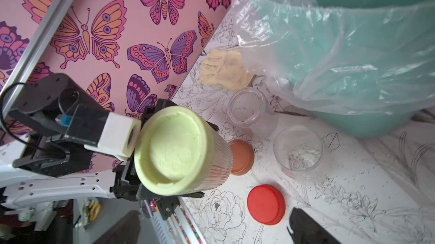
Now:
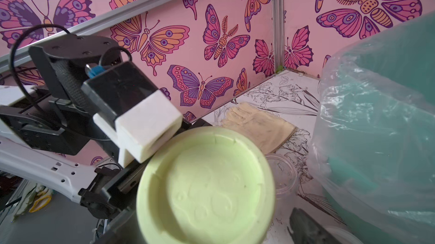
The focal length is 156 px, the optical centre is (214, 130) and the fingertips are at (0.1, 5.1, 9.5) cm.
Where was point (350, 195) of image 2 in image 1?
[294, 96]
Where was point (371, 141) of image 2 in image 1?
[281, 48]
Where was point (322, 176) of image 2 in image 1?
[280, 90]
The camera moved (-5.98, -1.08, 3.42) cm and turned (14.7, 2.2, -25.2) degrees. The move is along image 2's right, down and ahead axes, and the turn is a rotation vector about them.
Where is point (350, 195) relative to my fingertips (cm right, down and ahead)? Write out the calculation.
In image 1: (294, 96)
Lens distortion: small
Corrected for the turn = (294, 96) rotated by (-14.7, -2.2, 25.2) degrees = (285, 171)
Parallax in x = 285 - 350 = -65 px
Pixels from centre = 285 - 214 = 71 px
Depth = (focal length * move right - pixels from centre * move ahead) / parallax = (156 * (-5.98) - 71 * 3.42) / (-65) = (-932.88 - 242.82) / (-65) = -1175.7 / (-65) = 18.1 cm
Right of the camera: about 15.7 cm
Down from the camera: about 7.0 cm
Offset = (right, down, depth) - fingertips = (15.7, 7.0, 18.1) - (0.1, 5.1, 9.5) = (15.6, 1.9, 8.6) cm
Would closing now pinch that exact spot? no
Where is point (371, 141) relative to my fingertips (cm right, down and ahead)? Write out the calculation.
In image 1: (281, 48)
Lens distortion: small
Corrected for the turn = (281, 48) rotated by (-14.7, -2.2, 25.2) degrees = (288, 124)
Parallax in x = 288 - 371 = -83 px
Pixels from centre = 288 - 214 = 74 px
Depth = (focal length * move right - pixels from centre * move ahead) / parallax = (156 * (-5.98) - 74 * 3.42) / (-83) = (-932.88 - 253.08) / (-83) = -1185.96 / (-83) = 14.3 cm
Right of the camera = (x - centre x) * depth / focal length = (371 - 214) * 14.3 / 156 = 14.4 cm
Down from the camera = (y - centre y) * depth / focal length = (141 - 130) * 14.3 / 156 = 1.0 cm
Offset = (right, down, depth) - fingertips = (14.4, 1.0, 14.3) - (0.1, 5.1, 9.5) = (14.3, -4.1, 4.8) cm
Would closing now pinch that exact spot? no
